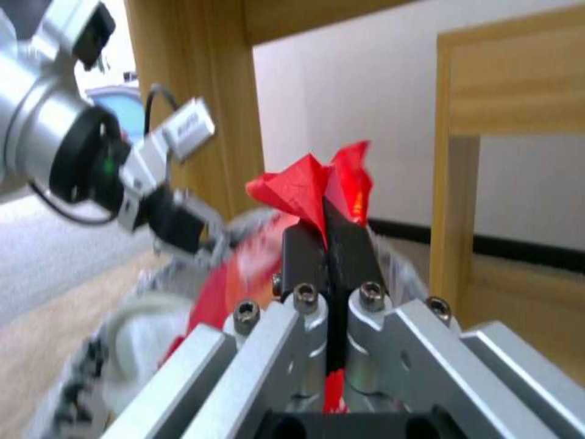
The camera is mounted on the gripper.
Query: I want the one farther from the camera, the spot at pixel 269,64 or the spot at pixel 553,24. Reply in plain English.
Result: When the spot at pixel 269,64 and the spot at pixel 553,24 are compared by camera distance, the farther is the spot at pixel 269,64.
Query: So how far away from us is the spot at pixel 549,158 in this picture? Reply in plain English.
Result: The depth of the spot at pixel 549,158 is 0.756 m.
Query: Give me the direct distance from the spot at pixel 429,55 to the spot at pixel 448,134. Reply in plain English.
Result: Straight-line distance, the spot at pixel 429,55 to the spot at pixel 448,134: 0.611 m.
